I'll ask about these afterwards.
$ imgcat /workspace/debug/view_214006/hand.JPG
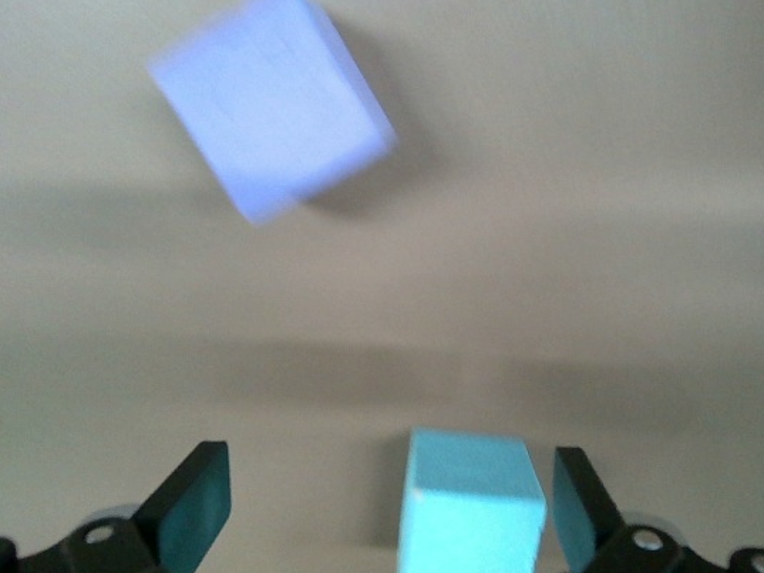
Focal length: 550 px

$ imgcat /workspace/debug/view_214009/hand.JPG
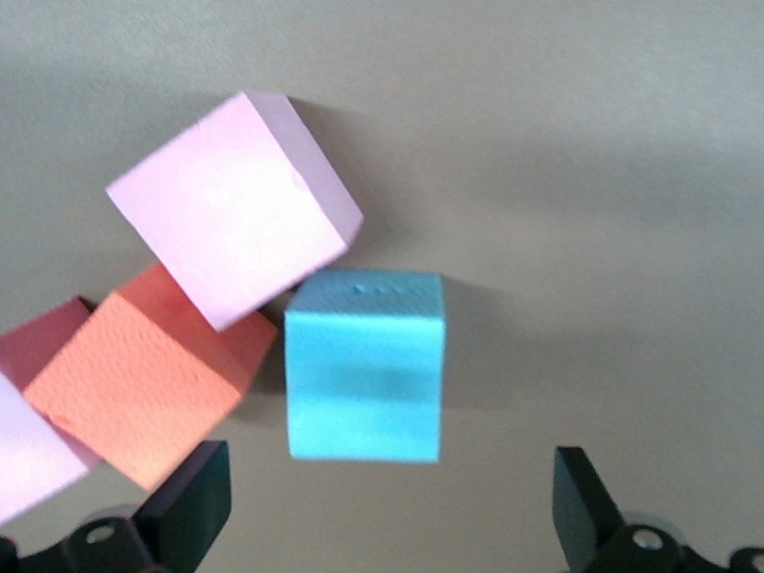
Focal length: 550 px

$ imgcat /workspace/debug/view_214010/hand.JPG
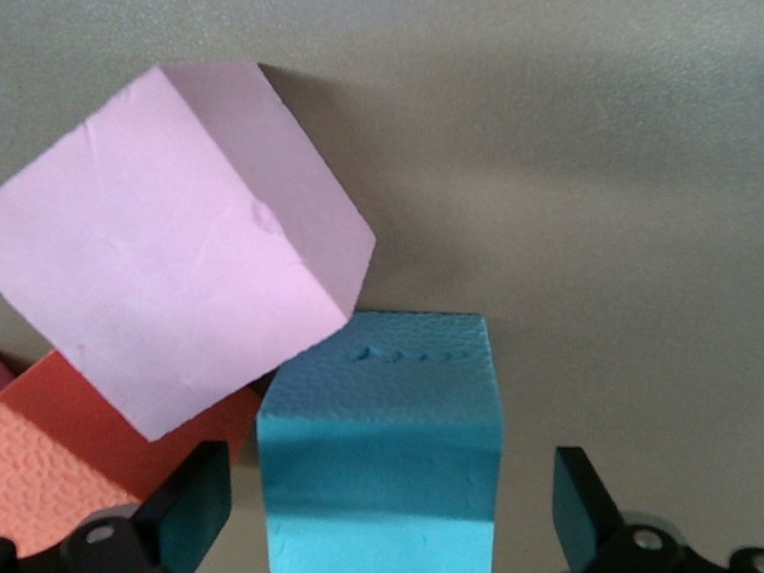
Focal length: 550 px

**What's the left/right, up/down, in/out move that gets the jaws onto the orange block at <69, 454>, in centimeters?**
7.4 centimeters left, 2.1 centimeters up and 3.3 centimeters back, relative to the hand.

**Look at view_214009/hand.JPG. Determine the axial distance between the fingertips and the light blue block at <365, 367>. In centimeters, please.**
The light blue block at <365, 367>: 4.5 centimeters.

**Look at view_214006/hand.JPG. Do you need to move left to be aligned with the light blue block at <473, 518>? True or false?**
false

